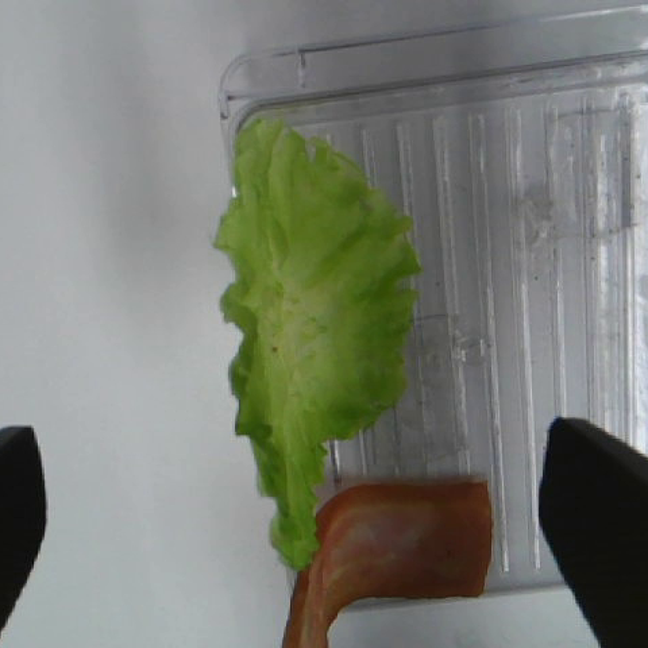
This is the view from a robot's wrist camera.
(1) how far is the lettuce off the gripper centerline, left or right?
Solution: 1.0 cm to the right
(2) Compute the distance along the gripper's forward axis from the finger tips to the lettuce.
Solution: 8.8 cm
